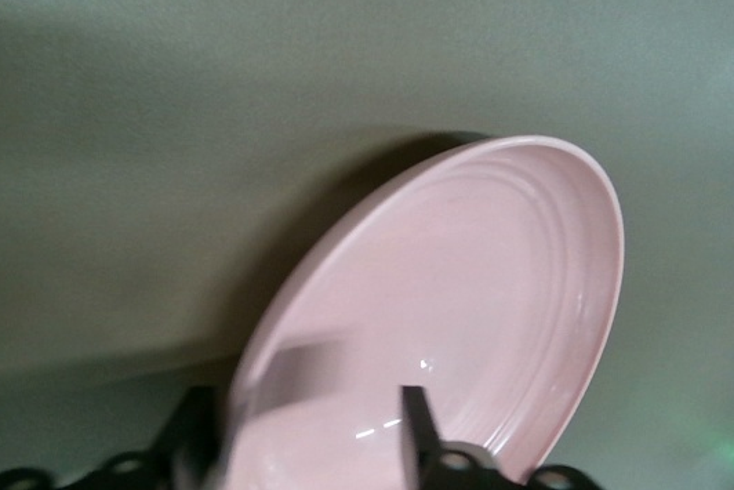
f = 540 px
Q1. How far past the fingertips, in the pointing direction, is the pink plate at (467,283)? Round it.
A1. Around 5 cm to go.

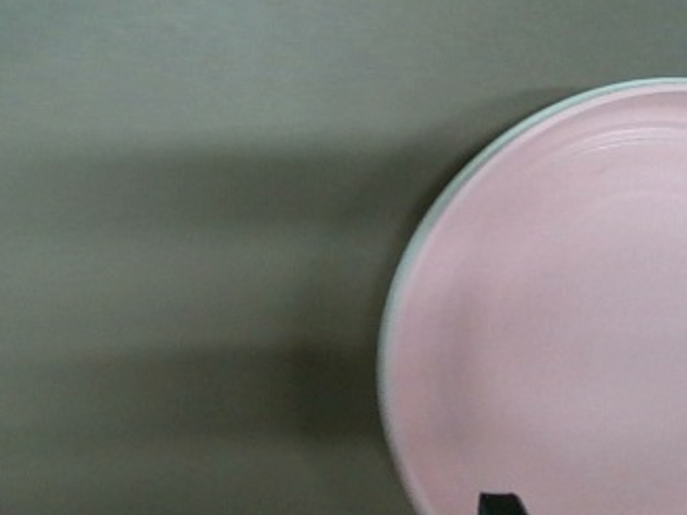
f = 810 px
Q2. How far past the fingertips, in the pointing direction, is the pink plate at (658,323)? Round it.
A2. Around 14 cm to go.

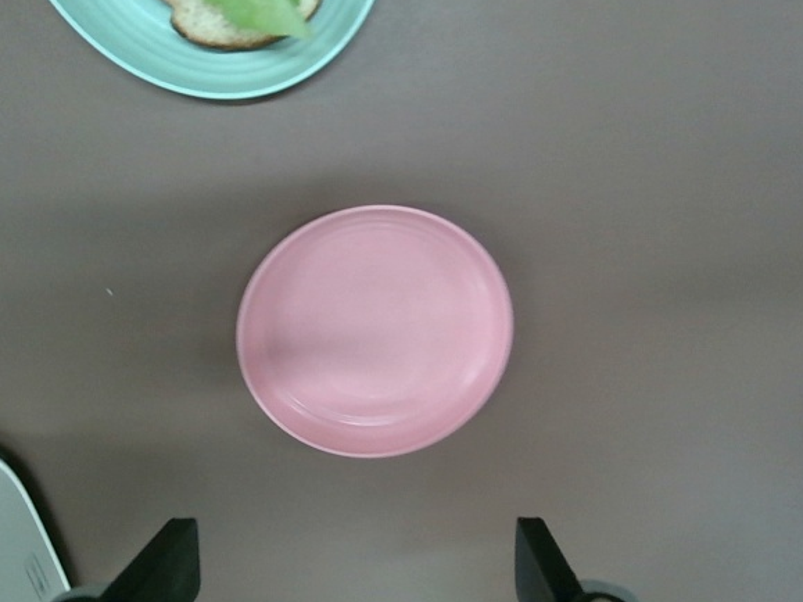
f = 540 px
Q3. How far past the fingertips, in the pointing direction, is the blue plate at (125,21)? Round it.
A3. Around 16 cm to go.

